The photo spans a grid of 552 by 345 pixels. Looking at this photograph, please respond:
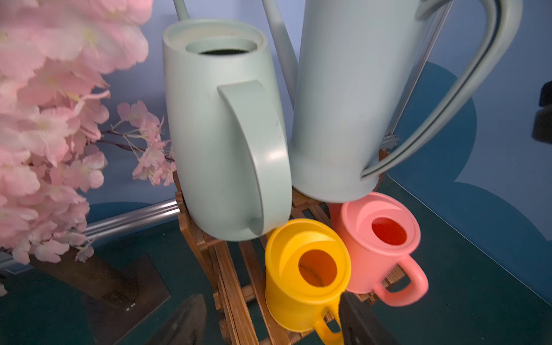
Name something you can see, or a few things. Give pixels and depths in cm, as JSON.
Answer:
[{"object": "pale green can", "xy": [220, 143], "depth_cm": 14.9}, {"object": "yellow can", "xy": [301, 278], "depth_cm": 19.3}]

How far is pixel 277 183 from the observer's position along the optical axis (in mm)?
115

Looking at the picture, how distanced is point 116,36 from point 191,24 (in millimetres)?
71

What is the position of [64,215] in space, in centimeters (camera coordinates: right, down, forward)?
(-23.6, 3.4, 21.8)

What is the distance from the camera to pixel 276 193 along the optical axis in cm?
11.7

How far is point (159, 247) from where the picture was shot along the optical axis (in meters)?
0.494

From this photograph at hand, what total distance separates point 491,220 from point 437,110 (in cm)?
57.7

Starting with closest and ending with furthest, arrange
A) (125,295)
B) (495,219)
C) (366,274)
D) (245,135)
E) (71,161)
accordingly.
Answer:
(245,135), (71,161), (366,274), (125,295), (495,219)

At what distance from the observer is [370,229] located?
0.232m

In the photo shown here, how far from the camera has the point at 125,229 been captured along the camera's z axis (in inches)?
18.35

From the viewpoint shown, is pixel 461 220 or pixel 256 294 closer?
pixel 256 294

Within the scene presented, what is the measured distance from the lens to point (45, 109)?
131mm

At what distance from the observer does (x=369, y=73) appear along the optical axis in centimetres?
15.3

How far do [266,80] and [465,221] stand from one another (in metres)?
0.696

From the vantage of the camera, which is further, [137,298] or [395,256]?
[137,298]

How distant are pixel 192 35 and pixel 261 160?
0.115 meters

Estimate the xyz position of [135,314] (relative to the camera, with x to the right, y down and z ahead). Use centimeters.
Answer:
(-28.2, 25.3, 39.5)

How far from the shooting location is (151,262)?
0.468m
